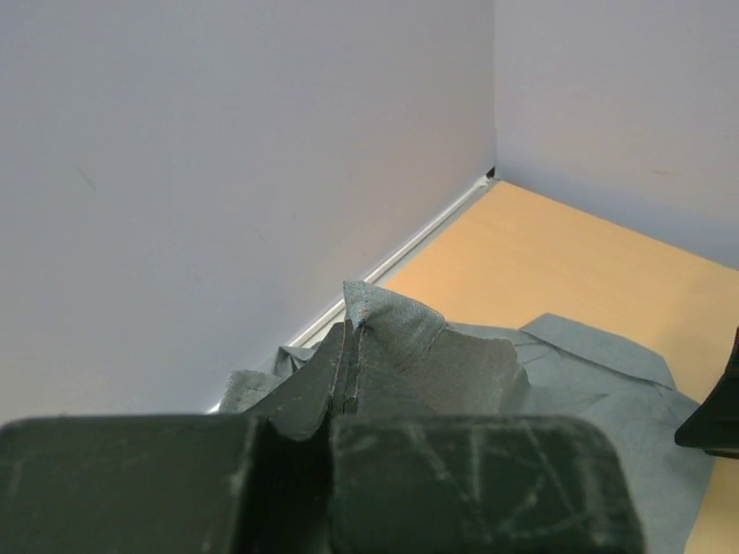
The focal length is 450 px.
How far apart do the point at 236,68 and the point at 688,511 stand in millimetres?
566

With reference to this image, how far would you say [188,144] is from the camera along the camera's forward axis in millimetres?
397

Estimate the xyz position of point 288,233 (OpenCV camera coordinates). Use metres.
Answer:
(-0.099, -0.058, 0.528)

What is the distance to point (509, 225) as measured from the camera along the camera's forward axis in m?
0.677

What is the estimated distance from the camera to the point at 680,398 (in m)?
0.464

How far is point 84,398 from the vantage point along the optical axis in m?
0.444

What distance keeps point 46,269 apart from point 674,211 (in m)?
0.706

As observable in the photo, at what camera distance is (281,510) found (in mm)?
49

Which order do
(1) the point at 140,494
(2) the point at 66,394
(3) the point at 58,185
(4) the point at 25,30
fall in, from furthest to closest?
(2) the point at 66,394 > (3) the point at 58,185 > (4) the point at 25,30 > (1) the point at 140,494

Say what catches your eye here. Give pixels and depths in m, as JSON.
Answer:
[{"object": "pinched cloth", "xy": [387, 317], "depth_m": 0.153}]

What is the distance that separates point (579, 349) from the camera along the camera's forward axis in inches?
20.26

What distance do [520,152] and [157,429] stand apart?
2.479 ft

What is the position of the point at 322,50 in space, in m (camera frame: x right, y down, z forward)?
(-0.049, -0.231, 0.443)

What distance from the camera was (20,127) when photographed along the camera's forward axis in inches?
12.19

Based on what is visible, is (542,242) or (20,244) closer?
(20,244)

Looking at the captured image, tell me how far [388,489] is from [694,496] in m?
0.513

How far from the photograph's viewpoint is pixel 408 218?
2.210 ft

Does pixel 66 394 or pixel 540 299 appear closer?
pixel 66 394
